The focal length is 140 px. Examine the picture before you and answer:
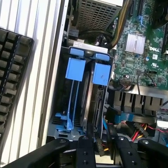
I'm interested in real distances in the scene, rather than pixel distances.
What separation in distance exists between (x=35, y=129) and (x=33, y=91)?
0.089 metres

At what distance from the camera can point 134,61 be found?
0.324m

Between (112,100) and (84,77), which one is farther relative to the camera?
(112,100)

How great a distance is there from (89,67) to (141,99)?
125 millimetres

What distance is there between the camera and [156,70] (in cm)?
33.2

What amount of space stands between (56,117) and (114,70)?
0.591ft

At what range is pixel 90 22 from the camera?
0.728 feet

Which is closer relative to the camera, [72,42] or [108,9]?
[108,9]

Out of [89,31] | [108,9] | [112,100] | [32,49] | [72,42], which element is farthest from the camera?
[32,49]

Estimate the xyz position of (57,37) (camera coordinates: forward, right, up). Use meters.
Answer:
(0.156, -0.030, 0.053)

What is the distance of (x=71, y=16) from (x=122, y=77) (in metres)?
0.189

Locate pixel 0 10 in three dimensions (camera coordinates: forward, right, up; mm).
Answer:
(311, -184, 163)

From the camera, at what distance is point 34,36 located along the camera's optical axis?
1.054 ft

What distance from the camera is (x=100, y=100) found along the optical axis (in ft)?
0.604

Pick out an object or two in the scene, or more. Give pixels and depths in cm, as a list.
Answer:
- blue drive cage (60,120): 21.5 cm

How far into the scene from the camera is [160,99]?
25.6 centimetres

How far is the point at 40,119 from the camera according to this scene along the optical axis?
325mm

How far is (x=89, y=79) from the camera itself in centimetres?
18.9
